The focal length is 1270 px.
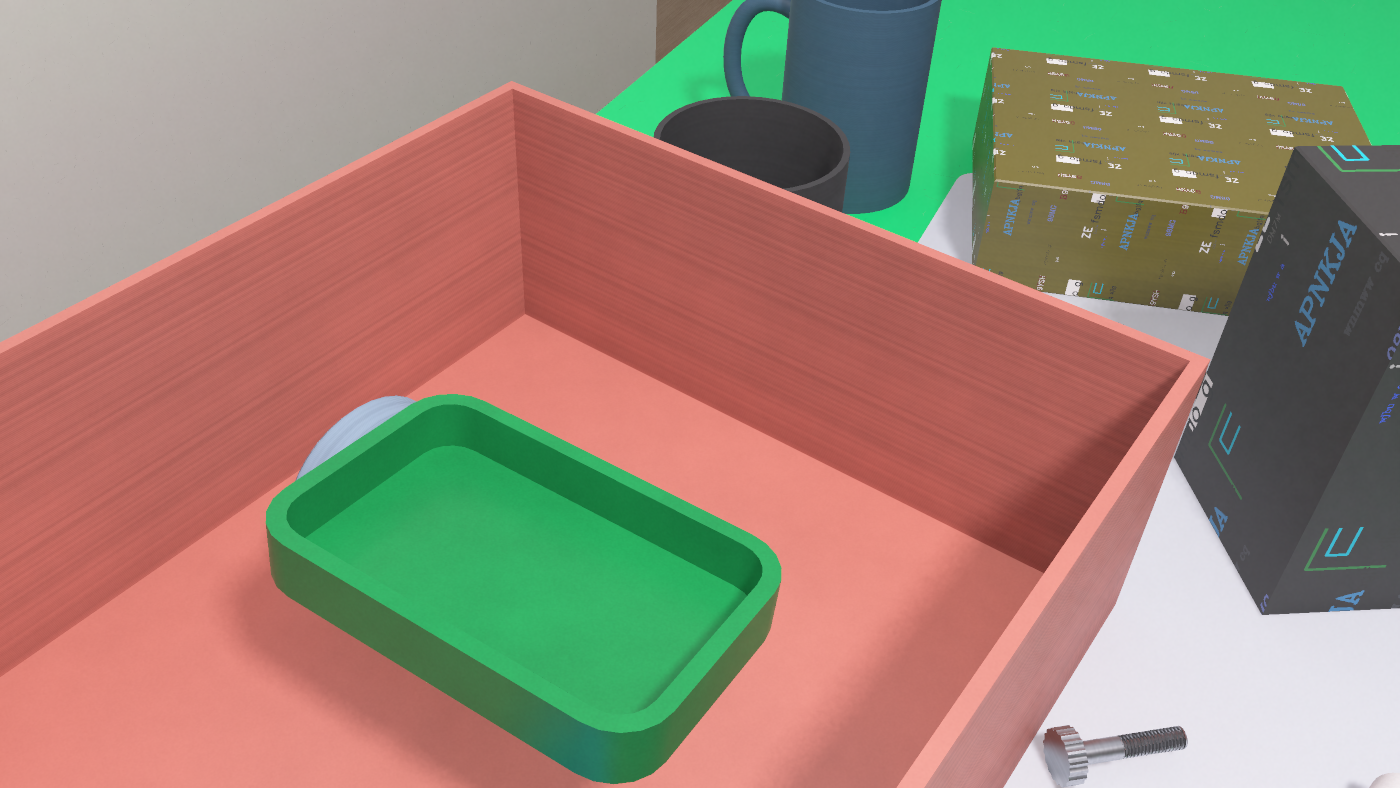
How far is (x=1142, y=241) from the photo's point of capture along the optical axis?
2.014 feet

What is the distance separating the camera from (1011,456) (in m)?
0.471

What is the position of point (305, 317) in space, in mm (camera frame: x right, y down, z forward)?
(-151, -29, 484)

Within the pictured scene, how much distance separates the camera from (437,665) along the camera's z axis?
331 mm

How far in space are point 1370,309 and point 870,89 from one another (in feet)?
0.973

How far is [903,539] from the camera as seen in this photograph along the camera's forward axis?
0.502 meters

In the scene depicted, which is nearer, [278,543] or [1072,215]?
[278,543]

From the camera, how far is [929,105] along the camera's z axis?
0.795 meters

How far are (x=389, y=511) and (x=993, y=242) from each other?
0.359 metres

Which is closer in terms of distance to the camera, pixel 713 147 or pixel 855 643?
pixel 855 643

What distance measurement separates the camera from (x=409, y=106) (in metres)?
0.966

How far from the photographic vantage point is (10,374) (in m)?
0.389

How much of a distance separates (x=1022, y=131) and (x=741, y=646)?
15.45 inches

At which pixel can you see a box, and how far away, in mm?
(1136, 174), 616 mm

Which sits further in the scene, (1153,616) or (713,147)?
(713,147)

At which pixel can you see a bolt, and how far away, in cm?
(1080, 754), 41.1 cm

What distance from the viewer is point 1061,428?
0.450 metres

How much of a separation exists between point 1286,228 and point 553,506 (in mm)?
282

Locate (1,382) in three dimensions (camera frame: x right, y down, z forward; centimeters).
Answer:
(-21.4, -0.4, 38.7)
